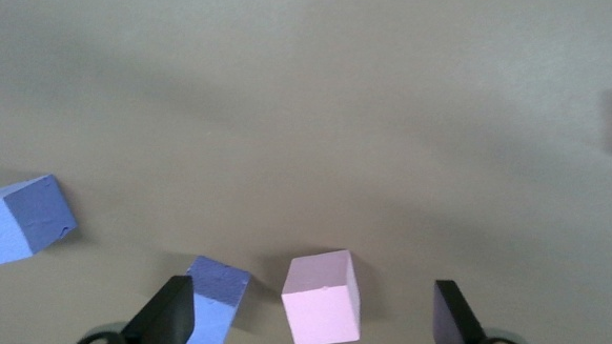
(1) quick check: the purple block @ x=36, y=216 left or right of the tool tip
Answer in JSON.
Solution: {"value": "left"}
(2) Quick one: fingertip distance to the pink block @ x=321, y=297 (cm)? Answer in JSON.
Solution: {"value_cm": 20.8}
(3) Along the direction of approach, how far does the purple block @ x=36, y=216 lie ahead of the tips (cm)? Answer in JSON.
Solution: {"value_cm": 21.2}
